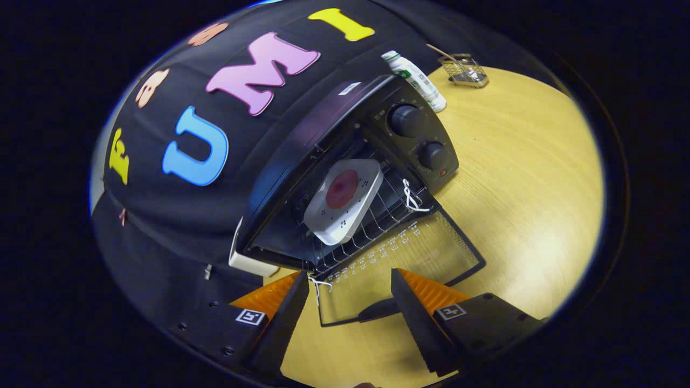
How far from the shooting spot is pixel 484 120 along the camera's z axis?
0.695ft

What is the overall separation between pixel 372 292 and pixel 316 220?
15.6 cm

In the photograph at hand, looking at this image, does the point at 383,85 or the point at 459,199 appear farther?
the point at 459,199

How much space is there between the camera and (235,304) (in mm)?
73

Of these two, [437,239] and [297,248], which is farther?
[297,248]

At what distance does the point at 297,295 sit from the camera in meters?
0.108

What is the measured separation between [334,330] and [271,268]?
0.849ft

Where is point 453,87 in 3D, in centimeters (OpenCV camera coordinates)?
(27.4, -34.5, 30.8)

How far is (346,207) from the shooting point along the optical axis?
0.242 meters

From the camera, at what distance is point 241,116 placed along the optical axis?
18.93 inches

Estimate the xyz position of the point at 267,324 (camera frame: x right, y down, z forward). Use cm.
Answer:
(-4.2, 7.2, 6.0)

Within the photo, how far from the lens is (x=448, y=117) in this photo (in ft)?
0.925

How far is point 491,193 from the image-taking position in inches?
6.74

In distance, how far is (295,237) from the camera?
30.9 cm

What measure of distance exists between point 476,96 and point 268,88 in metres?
0.655

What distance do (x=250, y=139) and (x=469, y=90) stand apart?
2.283ft

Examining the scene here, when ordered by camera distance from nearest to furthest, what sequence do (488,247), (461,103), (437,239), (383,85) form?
(383,85) < (488,247) < (437,239) < (461,103)

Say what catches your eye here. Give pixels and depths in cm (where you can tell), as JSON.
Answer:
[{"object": "small wire basket", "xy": [464, 71]}, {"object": "door handle", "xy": [377, 309], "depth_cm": 19.8}, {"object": "toaster oven", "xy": [383, 134], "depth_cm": 14.7}, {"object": "wire rack", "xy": [377, 215]}, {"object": "wooden table", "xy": [529, 178]}, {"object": "white square plate", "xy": [345, 201], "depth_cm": 24.8}]
